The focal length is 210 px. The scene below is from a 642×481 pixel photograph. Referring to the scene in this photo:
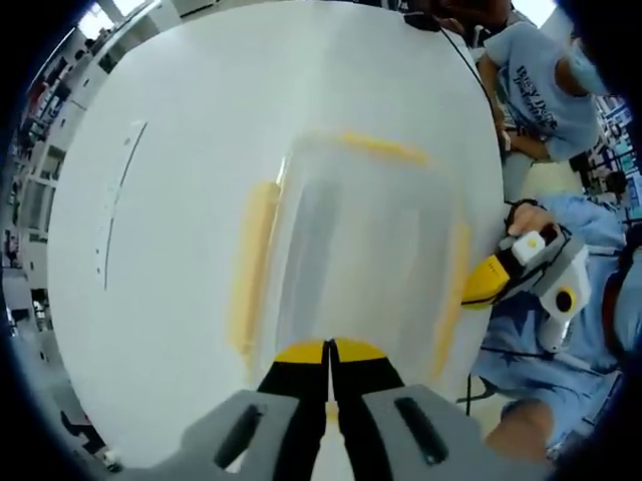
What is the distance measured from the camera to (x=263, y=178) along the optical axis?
206 millimetres

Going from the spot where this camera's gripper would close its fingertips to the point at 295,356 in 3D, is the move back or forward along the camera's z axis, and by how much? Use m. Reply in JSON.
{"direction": "back", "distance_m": 0.041}

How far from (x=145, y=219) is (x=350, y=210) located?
26.1 centimetres

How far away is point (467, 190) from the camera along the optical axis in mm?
205

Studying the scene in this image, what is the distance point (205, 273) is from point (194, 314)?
5.2cm

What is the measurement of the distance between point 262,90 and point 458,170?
0.873 ft

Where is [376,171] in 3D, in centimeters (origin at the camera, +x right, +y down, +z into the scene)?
(5.2, -7.0, 20.6)

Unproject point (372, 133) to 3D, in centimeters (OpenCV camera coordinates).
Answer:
(5.1, -11.7, 21.0)

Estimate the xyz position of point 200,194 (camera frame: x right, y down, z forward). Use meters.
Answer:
(-0.142, -0.050, 0.205)

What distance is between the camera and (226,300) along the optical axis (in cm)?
19.5

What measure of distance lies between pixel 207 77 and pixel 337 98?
0.729 ft

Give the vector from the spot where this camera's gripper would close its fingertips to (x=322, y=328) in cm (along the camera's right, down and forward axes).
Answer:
(-0.1, 3.6, 6.9)

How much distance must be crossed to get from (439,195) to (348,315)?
159 millimetres

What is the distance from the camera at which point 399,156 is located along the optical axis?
0.683 feet

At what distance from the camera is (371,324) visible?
0.19 m

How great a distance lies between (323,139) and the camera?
210 mm

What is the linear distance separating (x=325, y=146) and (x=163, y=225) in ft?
0.70

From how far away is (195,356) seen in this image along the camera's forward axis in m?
0.19

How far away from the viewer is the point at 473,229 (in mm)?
202

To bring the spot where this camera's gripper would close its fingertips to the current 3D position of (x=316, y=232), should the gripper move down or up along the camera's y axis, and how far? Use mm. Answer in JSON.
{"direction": "up", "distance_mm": 57}

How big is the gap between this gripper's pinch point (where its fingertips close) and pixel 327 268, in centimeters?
7.8

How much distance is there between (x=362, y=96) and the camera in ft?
0.71
